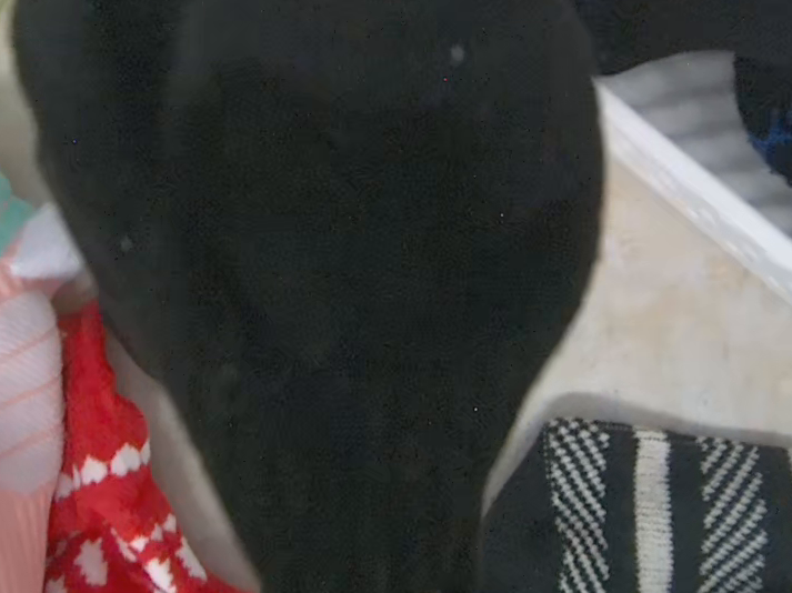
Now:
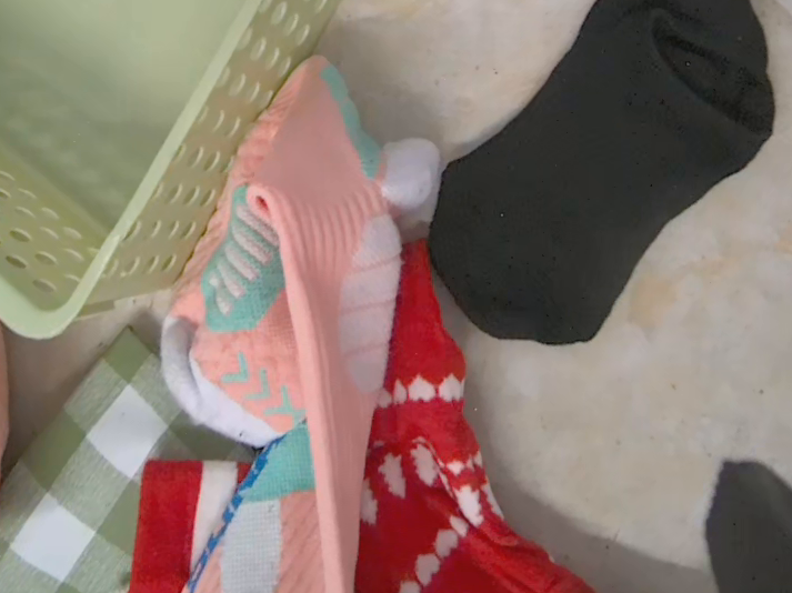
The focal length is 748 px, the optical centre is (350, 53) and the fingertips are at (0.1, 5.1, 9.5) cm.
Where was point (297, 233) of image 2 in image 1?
out of view
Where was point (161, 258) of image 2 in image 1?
out of view
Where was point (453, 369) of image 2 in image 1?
[130, 436]
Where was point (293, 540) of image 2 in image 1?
out of view
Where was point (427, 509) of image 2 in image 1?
[133, 587]
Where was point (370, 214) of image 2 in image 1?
out of view
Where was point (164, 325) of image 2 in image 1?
out of view
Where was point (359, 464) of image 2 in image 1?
[28, 576]
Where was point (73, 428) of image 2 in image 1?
out of view
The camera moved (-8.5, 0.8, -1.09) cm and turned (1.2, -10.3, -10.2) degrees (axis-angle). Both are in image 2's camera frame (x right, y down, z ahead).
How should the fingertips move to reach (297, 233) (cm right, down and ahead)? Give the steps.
In image 1: out of view, so can't triangulate
Depth by eye ≈ 23.2 cm
Right of the camera ≈ -1.7 cm
Down from the camera ≈ 5.2 cm
From the fingertips = (right, down, depth) - fingertips = (-1.7, 5.2, 23.2) - (0.1, 5.1, 9.5) = (-1.8, 0.1, 13.7) cm
Would closing now pinch that exact spot? no
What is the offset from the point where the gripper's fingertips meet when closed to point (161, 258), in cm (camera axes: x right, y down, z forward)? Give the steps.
In image 1: out of view, so can't triangulate
Depth by eye ≈ 28.4 cm
Right of the camera ≈ -7.2 cm
Down from the camera ≈ 7.2 cm
From the fingertips = (right, down, depth) - fingertips = (-7.2, 7.2, 28.4) - (0.1, 5.1, 9.5) = (-7.3, 2.1, 18.9) cm
Would closing now pinch that exact spot? no
